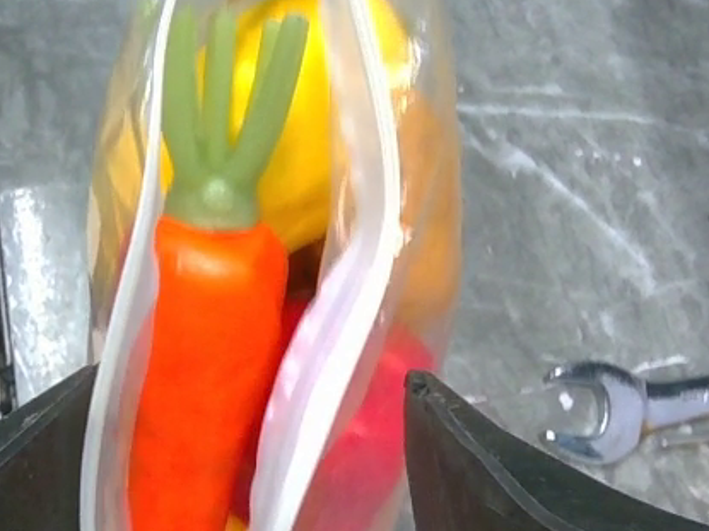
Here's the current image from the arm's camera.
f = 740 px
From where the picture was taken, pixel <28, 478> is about 10 cm away.
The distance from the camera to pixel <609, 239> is 38 cm.
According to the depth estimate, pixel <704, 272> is 38 cm from the camera.
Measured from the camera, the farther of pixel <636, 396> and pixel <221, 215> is pixel <636, 396>.
